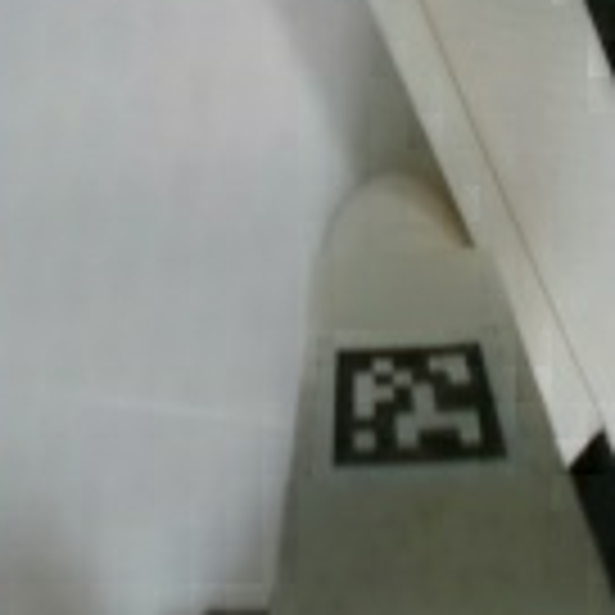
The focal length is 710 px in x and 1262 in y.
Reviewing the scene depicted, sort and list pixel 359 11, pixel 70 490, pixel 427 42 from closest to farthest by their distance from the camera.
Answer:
pixel 427 42
pixel 359 11
pixel 70 490

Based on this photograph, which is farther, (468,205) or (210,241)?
(210,241)

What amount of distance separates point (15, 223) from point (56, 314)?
0.013 meters

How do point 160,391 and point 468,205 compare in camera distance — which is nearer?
point 468,205

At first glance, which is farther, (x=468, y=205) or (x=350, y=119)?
(x=350, y=119)

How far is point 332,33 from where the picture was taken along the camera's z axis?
143 mm

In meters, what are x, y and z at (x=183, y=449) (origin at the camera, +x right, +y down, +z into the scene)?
(-0.027, 0.018, 0.160)

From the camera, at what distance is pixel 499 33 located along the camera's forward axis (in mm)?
116

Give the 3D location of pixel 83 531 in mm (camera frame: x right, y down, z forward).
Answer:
(-49, 28, 165)

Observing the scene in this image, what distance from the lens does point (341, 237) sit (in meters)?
0.144

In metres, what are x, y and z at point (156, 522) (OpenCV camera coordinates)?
(-0.033, 0.027, 0.163)

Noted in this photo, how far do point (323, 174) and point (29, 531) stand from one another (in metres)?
0.079

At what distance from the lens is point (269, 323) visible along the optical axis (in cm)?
15.4

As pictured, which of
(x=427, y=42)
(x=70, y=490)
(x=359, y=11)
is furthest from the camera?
(x=70, y=490)

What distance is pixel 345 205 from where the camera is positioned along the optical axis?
0.147 meters

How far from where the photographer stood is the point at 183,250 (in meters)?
0.153

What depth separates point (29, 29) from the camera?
146 millimetres

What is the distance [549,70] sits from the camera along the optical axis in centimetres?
11.7

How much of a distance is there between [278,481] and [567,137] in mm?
76

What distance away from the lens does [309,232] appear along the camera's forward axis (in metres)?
0.150

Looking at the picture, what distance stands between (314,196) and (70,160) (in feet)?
0.162

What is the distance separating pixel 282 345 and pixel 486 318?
6.5 cm
